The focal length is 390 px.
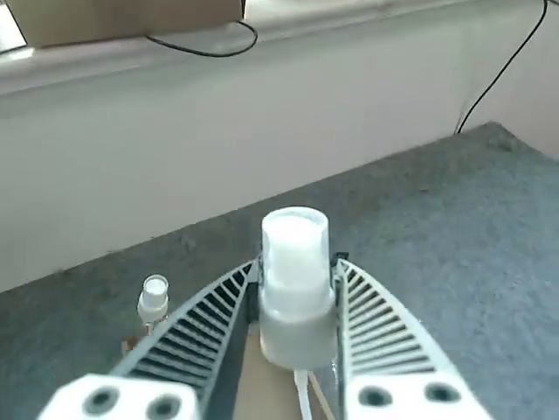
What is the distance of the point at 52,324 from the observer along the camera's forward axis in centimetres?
44.0

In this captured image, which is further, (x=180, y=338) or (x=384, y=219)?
(x=384, y=219)

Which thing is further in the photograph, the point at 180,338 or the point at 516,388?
the point at 516,388

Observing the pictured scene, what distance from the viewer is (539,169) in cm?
61.8

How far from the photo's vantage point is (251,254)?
0.506 metres

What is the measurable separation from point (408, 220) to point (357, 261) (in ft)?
0.351

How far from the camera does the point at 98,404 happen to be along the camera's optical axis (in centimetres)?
7.4

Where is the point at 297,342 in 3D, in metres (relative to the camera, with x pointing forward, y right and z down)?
(0.124, 0.006, 0.042)

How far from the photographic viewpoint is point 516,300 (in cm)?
44.6

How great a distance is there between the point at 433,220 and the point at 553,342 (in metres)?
0.195

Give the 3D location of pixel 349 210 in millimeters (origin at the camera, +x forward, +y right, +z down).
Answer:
(562, 102, 2)

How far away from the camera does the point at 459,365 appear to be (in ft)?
1.292

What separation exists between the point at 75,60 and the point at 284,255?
1.043 ft

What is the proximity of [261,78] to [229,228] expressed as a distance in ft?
0.665

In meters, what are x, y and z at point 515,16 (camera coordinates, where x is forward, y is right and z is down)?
(0.596, 0.359, -0.291)

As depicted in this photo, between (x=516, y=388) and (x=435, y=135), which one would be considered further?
(x=435, y=135)

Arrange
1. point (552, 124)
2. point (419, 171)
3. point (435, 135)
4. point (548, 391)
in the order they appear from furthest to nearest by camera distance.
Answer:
point (552, 124) > point (435, 135) > point (419, 171) > point (548, 391)

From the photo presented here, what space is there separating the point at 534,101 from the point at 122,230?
772 mm

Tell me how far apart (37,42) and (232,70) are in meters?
0.188

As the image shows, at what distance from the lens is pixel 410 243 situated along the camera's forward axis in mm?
513

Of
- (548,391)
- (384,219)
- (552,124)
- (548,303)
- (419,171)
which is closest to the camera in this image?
(548,391)

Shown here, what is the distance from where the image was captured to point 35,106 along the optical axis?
369mm

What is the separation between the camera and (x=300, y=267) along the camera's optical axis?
0.118 meters
